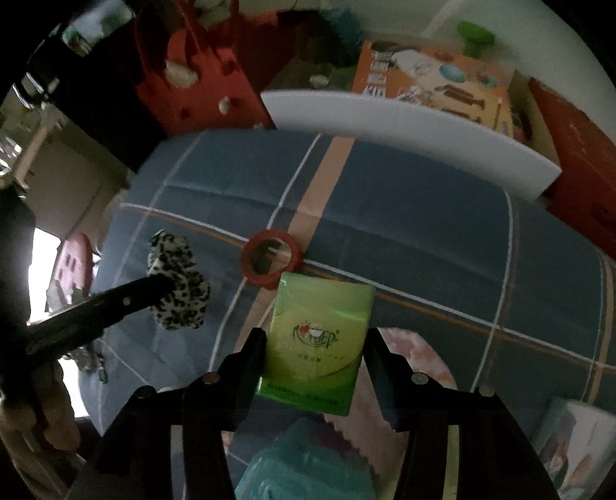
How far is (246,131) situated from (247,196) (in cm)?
12.8

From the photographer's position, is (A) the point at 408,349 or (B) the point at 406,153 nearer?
(A) the point at 408,349

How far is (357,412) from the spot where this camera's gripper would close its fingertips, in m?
0.085

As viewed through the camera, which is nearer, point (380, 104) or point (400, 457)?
point (400, 457)

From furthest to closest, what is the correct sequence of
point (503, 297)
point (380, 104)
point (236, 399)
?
point (380, 104) → point (503, 297) → point (236, 399)

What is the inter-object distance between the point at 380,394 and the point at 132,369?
0.322 meters

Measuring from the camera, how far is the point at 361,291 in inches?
4.13

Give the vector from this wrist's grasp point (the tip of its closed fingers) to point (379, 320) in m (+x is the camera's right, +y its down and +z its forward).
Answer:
(0.056, 0.005, 0.062)

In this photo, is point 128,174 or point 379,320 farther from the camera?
point 128,174

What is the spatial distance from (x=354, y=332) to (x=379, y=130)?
0.258 m

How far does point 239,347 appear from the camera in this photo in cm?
21.1

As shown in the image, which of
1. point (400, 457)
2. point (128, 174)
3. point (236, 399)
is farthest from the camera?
point (128, 174)

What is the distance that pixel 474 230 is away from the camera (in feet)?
0.628

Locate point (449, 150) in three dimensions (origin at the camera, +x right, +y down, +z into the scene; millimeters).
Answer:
(167, -146, 224)

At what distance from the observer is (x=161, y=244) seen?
142 millimetres

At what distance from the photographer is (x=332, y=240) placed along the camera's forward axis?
0.716 ft

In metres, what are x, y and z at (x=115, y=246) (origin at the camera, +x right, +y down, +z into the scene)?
(-0.323, -0.041, 0.288)

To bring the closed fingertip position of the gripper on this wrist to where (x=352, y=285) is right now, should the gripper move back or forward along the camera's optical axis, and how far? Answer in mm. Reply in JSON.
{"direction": "back", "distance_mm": 23}

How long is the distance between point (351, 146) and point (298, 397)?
257 millimetres

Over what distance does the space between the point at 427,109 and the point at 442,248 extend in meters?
0.160

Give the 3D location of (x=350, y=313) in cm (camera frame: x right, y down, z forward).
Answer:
(1.7, 1.9, 10.3)

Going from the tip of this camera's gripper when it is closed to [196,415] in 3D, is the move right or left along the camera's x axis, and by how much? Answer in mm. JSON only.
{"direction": "left", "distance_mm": 36}

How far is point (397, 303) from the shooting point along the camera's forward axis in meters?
0.192

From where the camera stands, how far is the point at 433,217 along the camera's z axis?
204mm

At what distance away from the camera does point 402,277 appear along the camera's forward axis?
0.196 metres

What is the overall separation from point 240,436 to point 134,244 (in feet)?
0.954

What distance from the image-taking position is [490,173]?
0.218m
